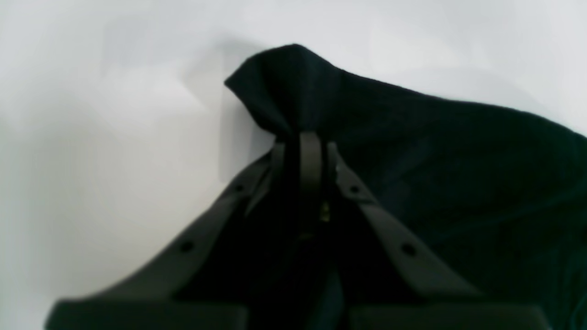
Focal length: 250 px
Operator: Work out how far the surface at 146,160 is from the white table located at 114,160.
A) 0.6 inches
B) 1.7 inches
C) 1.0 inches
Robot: A)
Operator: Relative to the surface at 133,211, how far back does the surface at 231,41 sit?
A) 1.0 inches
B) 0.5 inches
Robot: A)
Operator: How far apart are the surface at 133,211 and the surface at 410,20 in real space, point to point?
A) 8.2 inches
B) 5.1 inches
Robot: A)
